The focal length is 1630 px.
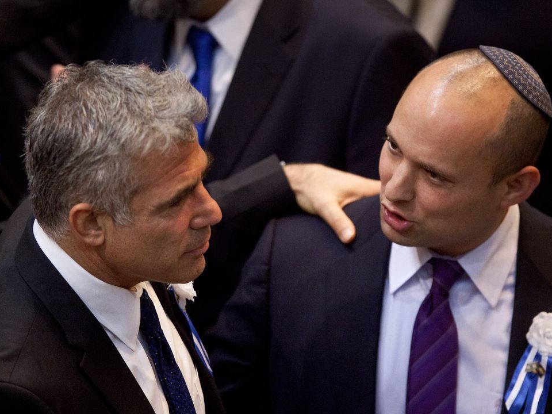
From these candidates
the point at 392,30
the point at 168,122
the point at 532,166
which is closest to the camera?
the point at 168,122

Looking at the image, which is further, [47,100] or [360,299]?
[360,299]

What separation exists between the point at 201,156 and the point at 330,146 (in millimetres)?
2357

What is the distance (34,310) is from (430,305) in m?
1.41

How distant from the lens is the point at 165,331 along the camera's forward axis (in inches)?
167

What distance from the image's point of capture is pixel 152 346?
391 cm

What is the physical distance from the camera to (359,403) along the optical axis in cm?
456

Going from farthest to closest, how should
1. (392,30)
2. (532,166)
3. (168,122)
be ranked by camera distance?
(392,30) → (532,166) → (168,122)

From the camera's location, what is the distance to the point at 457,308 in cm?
457

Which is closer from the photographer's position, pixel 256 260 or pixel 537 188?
pixel 256 260

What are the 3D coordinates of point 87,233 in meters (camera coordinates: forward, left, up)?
(3.55, 0.41, -0.06)

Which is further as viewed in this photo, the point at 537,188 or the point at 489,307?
the point at 537,188

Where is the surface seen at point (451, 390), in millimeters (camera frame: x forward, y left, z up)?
(4447, -477, -499)

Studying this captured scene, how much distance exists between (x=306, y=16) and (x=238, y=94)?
15.6 inches

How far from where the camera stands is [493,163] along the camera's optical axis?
13.5 ft

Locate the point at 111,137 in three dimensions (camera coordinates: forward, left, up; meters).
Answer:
(3.38, 0.34, 0.14)

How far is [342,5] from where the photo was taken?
608 centimetres

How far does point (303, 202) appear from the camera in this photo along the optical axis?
17.0ft

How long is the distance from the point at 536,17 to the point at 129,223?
10.5 feet

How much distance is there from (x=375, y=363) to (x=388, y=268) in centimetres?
30

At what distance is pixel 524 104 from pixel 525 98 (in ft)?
0.05

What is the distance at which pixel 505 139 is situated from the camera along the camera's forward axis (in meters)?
4.05

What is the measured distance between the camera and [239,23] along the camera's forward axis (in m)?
6.21
